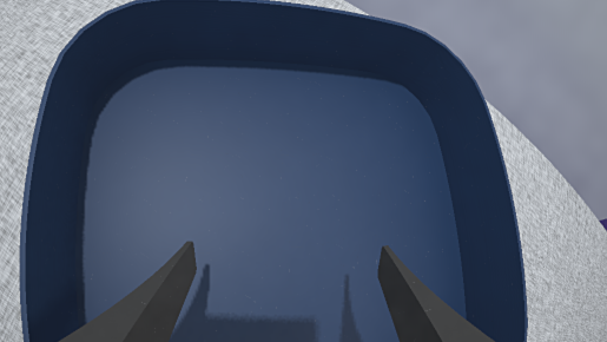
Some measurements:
Say the depth of the bin at pixel (264, 190). In m, please. Format: JSON
Answer: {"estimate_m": 0.215}
Looking at this photo, what's the depth of the surface at (202, 275), in m? Format: JSON
Answer: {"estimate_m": 0.185}
what depth is the surface at (444, 6) at
In m, please. Format: JSON
Answer: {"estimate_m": 0.483}
If I'm looking through this camera, how far away is the surface at (338, 214), in m? Format: JSON
Answer: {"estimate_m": 0.225}
What distance is the surface at (229, 7) from the camera at, in m? Format: JSON
Answer: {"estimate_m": 0.185}
Of the surface at (116, 91) and the surface at (348, 59), which sits deeper in the scene? Format: JSON
Answer: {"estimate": "surface at (348, 59)"}
The surface at (79, 237) — depth, in m? Format: JSON
Answer: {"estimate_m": 0.167}
